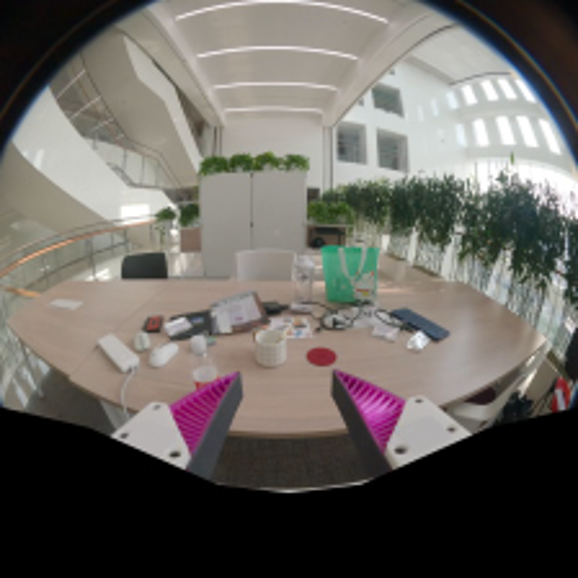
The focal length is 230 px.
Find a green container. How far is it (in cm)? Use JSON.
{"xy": [349, 274], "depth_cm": 95.9}
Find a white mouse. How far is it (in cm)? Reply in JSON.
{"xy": [158, 357], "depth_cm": 53.5}
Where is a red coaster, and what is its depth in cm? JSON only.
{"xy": [321, 357], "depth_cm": 63.3}
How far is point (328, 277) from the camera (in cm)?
99.5
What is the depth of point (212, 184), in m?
2.86
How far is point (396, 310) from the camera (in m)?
0.90
